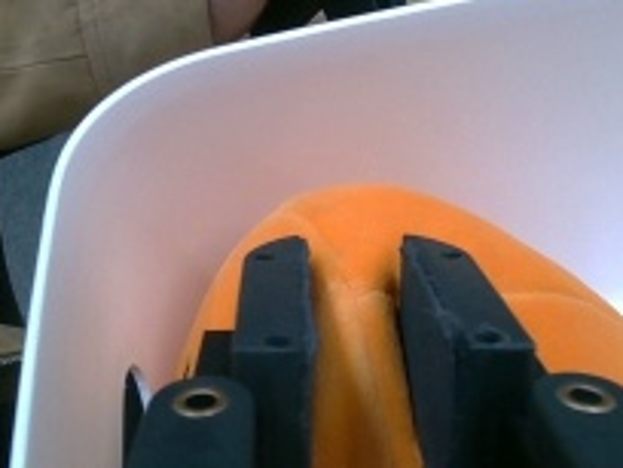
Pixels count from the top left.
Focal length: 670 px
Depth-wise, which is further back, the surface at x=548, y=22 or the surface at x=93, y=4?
Probably the surface at x=93, y=4.
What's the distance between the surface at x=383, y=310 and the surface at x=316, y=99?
Somewhere around 0.074m.
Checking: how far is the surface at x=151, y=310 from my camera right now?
About 0.169m.
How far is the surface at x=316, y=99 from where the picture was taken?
0.159m.
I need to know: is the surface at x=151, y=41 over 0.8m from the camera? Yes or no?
No.
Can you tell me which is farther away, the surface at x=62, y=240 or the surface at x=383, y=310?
The surface at x=62, y=240, by depth.
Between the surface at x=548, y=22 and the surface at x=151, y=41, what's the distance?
My estimate is 0.212m.
